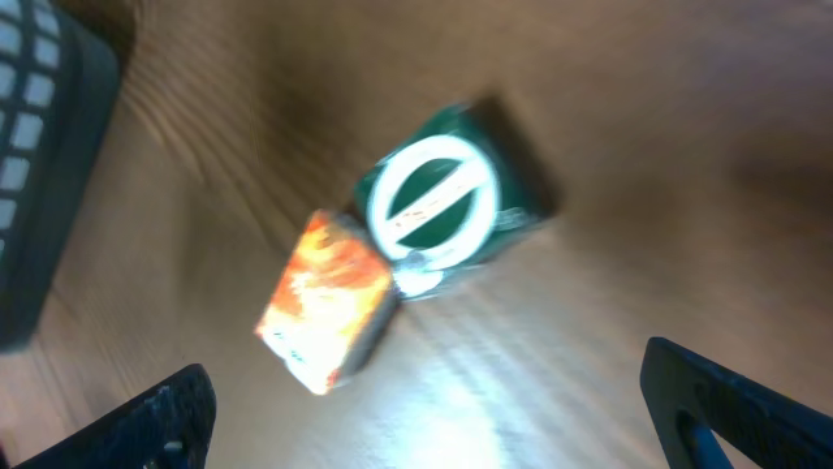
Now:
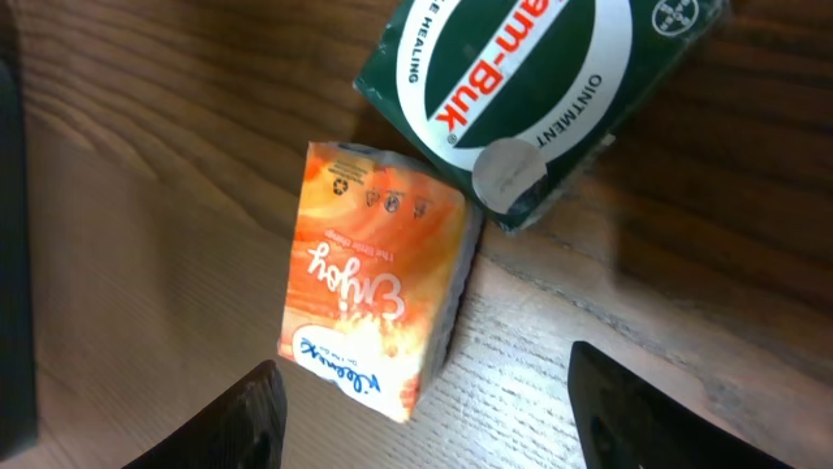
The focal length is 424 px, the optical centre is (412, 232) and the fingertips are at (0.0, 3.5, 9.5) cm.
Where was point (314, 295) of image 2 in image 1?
[290, 302]
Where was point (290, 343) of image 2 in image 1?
[265, 327]
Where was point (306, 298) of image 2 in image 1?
[284, 303]
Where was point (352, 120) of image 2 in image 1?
[349, 196]
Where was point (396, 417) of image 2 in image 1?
[317, 391]
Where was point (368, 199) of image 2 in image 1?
[340, 255]
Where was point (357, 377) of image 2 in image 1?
[301, 359]
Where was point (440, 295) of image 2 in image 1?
[364, 324]
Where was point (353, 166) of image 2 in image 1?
[338, 234]
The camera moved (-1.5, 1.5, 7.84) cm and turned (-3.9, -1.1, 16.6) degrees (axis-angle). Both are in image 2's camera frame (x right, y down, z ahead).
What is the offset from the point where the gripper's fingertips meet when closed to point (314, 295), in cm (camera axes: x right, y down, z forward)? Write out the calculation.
In image 1: (290, 302)
Lens distortion: small
Without the rotation = (290, 302) rotated by (3.9, 1.1, -16.6) degrees = (321, 303)
Shift in y = 303 − 295 = 8 px, too small to triangulate
Estimated depth ≈ 12.1 cm
Right of the camera = (x − centre x) × depth ÷ focal length = (314 − 412) × 12.1 ÷ 424 = -2.8 cm
Down from the camera = (y − centre y) × depth ÷ focal length = (295 − 232) × 12.1 ÷ 424 = 1.8 cm
Offset = (right, down, depth) − fingertips = (-2.8, 1.8, 12.1) − (0.0, 3.5, 9.5) = (-2.8, -1.7, 2.6) cm
Between the fingers? no
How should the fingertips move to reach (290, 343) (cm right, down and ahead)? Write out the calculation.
In image 1: (265, 327)
Lens distortion: small
Without the rotation = (265, 327) rotated by (3.9, 1.1, -16.6) degrees = (305, 333)
Shift in x = 305 − 290 = 15 px
Pixels from centre = 305 − 412 = -107 px
Depth = (focal length × move right − pixels from centre × move ahead) ÷ shift = (424 × (-1.5) − (-107) × 7.84) ÷ 15 = (-636 − (-838.88)) ÷ 15 = 202.88 ÷ 15 = 13.5 cm
Right of the camera = (x − centre x) × depth ÷ focal length = (290 − 412) × 13.5 ÷ 424 = -3.9 cm
Down from the camera = (y − centre y) × depth ÷ focal length = (343 − 232) × 13.5 ÷ 424 = 3.5 cm
Offset = (right, down, depth) − fingertips = (-3.9, 3.5, 13.5) − (0.0, 3.5, 9.5) = (-3.9, 0.0, 4.0) cm
Between the fingers? no
